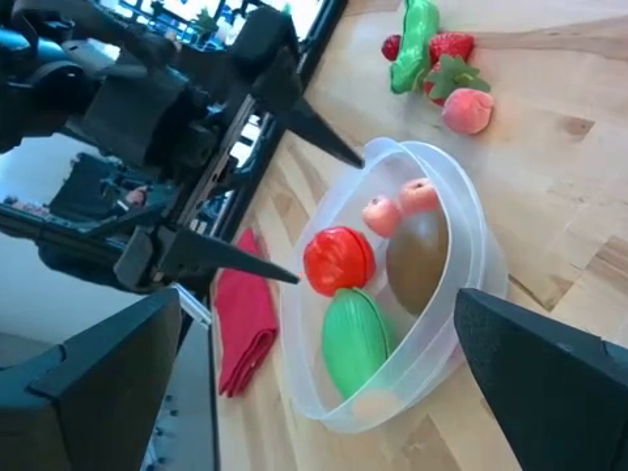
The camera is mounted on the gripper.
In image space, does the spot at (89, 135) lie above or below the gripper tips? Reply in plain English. The spot at (89, 135) appears above the gripper tips in the picture.
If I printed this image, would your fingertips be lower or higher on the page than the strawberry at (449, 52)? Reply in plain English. The fingertips are lower in the image.
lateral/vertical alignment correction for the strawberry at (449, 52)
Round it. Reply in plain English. Adjust 0.11 metres right and 0.07 metres up.
